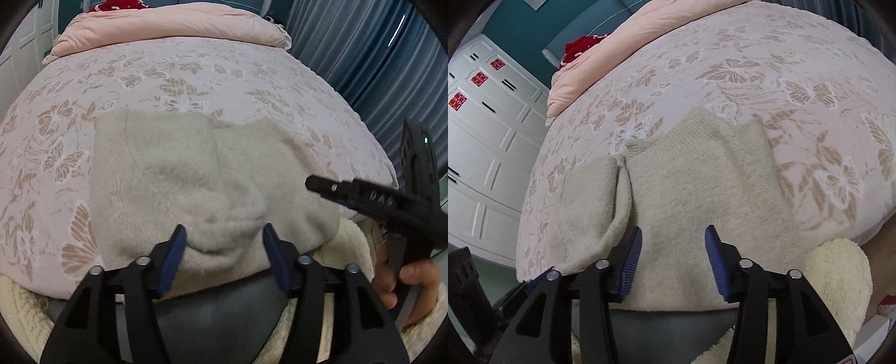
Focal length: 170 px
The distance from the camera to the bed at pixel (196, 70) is 0.463 m.
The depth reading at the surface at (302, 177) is 0.272 m.
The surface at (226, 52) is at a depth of 0.661 m.
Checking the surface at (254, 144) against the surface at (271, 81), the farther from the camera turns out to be the surface at (271, 81).
